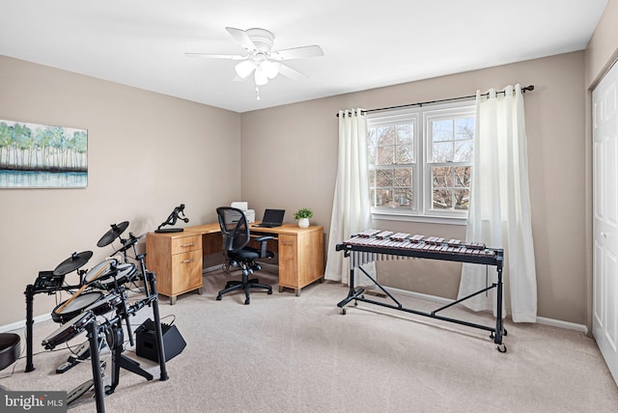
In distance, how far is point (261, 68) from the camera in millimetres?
2705

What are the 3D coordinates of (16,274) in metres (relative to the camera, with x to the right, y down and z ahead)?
(-2.73, 0.64, 3.12)

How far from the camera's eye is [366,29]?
2.58 metres

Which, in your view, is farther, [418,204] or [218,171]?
[218,171]

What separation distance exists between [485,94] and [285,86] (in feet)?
7.13

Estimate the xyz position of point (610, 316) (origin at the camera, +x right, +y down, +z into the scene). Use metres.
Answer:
(2.10, 0.77, 2.32)

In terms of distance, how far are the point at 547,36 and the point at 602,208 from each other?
1425mm

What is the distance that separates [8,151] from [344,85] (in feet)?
11.3

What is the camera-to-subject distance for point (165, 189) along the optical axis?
437 cm

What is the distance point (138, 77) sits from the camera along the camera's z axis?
12.0 ft

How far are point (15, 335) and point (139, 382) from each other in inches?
30.7

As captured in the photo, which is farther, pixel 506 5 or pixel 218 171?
pixel 218 171

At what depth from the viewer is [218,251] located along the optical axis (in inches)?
199

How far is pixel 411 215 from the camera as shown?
3.88 m

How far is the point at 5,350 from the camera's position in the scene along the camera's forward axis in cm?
179

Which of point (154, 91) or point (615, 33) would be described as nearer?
point (615, 33)

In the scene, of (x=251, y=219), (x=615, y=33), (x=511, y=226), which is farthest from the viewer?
(x=251, y=219)

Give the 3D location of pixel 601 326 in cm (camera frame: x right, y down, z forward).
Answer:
(225, 93, 257)

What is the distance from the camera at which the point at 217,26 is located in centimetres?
251

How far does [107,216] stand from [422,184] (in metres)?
3.60

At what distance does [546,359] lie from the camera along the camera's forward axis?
8.24 ft

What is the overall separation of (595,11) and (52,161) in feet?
15.4

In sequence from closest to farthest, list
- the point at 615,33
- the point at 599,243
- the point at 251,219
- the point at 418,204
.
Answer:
1. the point at 615,33
2. the point at 599,243
3. the point at 418,204
4. the point at 251,219
